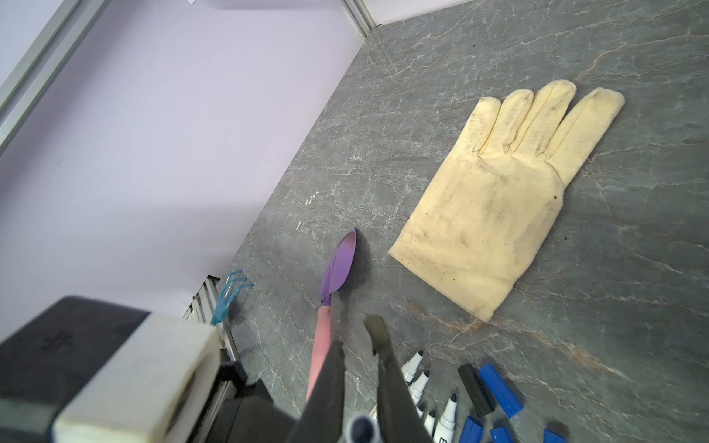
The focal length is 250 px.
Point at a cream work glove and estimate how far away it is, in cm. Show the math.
Position in the image: (478, 225)
Opposite edges: (439, 291), (566, 80)
Span in pixels = √((566 − 439)² + (291 − 80)²) = 246 px
True span ≈ 24.4 cm
Distance from the camera = focal length × true span ÷ span in pixels = 250 × 24.4 ÷ 246 = 24.8 cm
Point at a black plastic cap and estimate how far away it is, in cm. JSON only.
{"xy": [483, 407], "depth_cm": 19.9}
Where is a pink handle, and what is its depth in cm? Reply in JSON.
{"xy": [323, 328], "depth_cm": 30.8}
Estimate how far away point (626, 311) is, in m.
0.181
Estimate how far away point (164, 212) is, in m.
0.525
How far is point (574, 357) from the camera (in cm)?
18.7
